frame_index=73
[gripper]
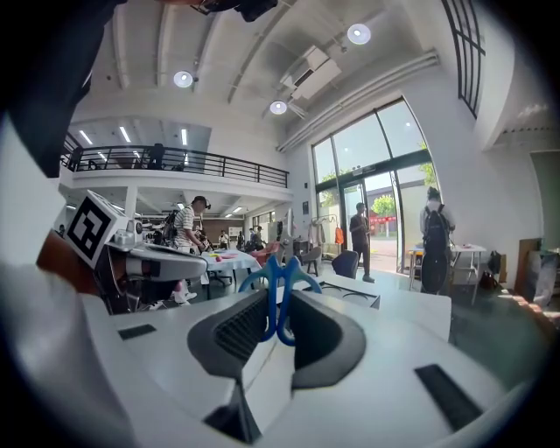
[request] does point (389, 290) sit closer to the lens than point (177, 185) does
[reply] Yes
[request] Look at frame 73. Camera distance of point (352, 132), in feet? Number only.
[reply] 11.2
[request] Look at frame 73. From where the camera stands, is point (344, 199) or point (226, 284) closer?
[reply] point (226, 284)
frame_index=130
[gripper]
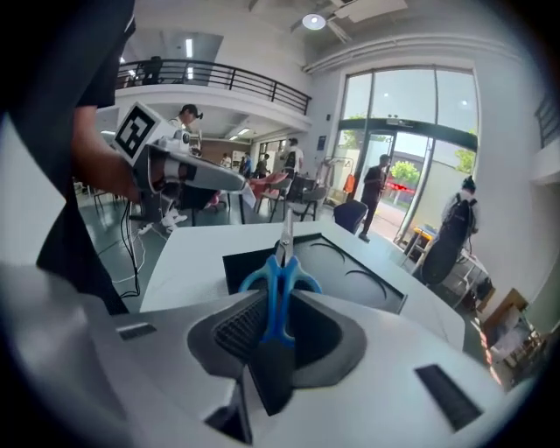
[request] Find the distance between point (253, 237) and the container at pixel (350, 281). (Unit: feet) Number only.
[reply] 1.1
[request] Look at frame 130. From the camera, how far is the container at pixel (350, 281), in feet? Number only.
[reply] 0.7
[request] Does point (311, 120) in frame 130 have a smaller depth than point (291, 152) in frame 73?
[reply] Yes
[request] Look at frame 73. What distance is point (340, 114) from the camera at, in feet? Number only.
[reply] 11.0
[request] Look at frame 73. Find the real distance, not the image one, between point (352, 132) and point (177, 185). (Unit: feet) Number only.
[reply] 18.1
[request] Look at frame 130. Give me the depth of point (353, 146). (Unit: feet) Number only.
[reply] 10.0
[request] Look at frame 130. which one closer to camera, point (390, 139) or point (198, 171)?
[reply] point (198, 171)
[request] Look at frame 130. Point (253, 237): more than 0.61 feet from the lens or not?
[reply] Yes
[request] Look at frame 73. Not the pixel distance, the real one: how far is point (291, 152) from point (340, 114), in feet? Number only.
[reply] 8.3
